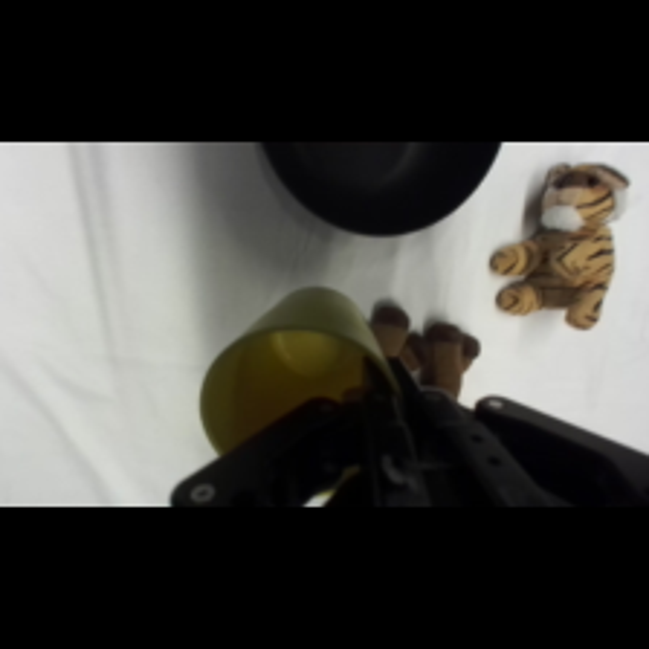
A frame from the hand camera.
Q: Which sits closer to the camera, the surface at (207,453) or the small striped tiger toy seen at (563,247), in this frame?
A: the small striped tiger toy seen at (563,247)
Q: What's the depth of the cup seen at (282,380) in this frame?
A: about 19.5 cm
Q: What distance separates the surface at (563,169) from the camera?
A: about 30.2 cm
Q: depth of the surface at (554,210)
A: about 28.8 cm
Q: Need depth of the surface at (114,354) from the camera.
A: about 29.6 cm
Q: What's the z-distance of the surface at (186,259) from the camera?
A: about 28.6 cm
